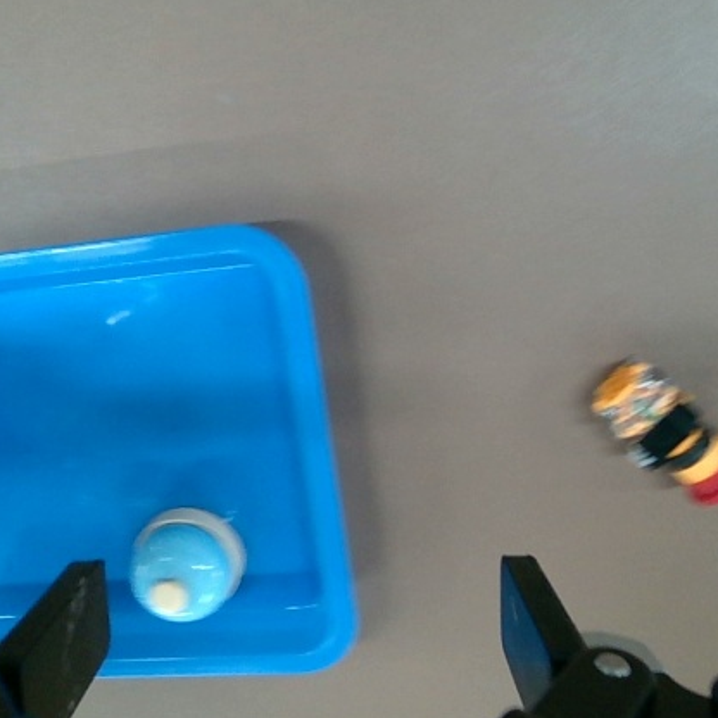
**Question:** Fingertips to the blue tray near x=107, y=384: how far in mm? Leave out the unit.
**Answer:** 255

